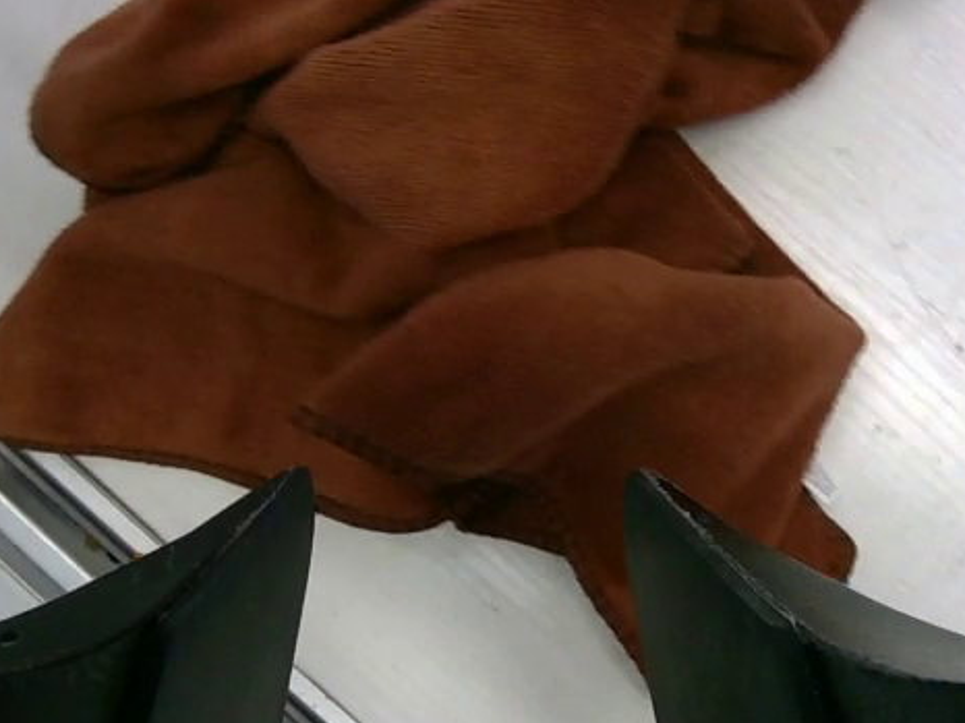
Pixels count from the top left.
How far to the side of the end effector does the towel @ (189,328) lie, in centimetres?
left: 8

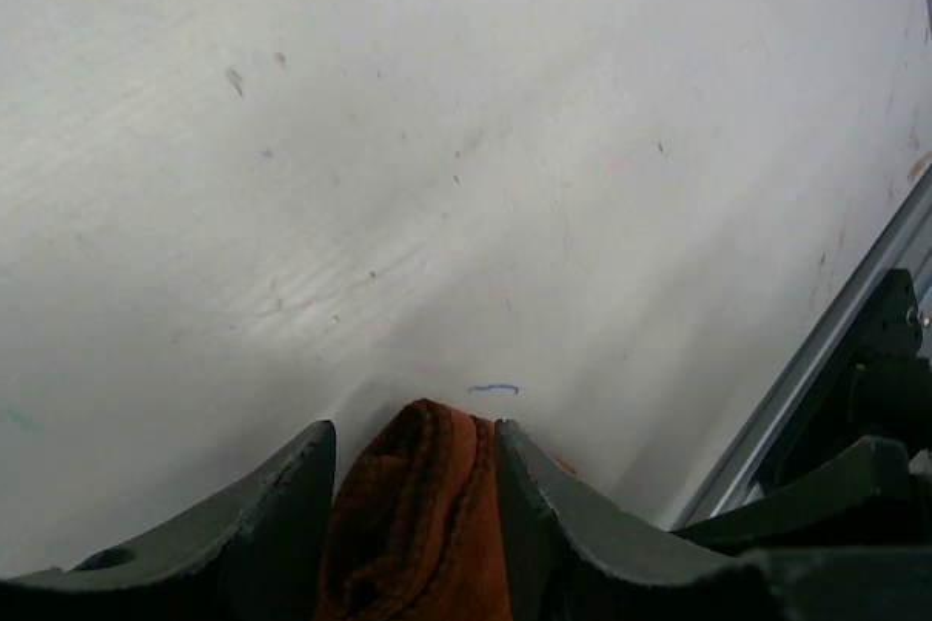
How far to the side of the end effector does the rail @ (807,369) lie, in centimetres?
right: 23

